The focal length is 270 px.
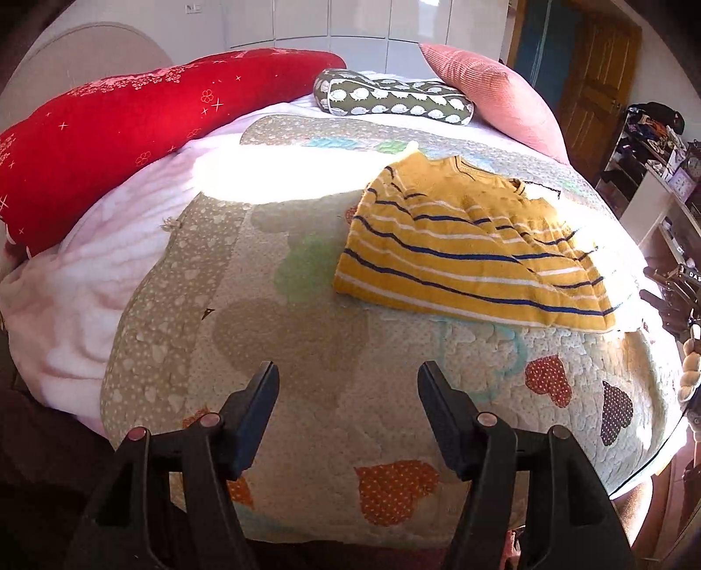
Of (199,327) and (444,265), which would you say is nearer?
(199,327)

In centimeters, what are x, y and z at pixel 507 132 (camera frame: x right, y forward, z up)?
(44.3, 55.6, 45.5)

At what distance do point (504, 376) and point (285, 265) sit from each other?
0.756 ft

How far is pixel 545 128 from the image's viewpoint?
17.98 inches

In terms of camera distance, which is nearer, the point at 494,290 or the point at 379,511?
the point at 379,511

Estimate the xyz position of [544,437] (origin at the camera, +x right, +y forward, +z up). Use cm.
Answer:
(6.5, 6.3, -4.7)

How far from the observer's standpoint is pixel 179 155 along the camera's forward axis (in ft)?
1.470

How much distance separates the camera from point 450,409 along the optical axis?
3.13 inches

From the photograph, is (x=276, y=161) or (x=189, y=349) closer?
(x=189, y=349)

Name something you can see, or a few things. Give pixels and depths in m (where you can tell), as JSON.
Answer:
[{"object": "yellow sweater", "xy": [473, 254], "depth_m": 0.235}, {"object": "long red pillow", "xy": [109, 140]}, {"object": "patchwork quilt", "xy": [306, 350], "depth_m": 0.206}, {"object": "wooden door", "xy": [600, 78]}, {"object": "pale pink blanket", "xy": [88, 286]}, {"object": "pink cushion", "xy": [491, 92], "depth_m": 0.407}]

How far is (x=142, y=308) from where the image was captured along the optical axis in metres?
0.210

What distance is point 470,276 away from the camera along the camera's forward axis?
0.753 ft

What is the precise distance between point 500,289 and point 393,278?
0.102m

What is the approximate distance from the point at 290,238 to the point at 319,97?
1.560ft

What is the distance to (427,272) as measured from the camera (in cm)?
23.5

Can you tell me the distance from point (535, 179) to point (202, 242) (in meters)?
0.592

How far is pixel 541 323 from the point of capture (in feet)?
0.701

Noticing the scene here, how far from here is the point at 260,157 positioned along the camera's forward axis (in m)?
0.394
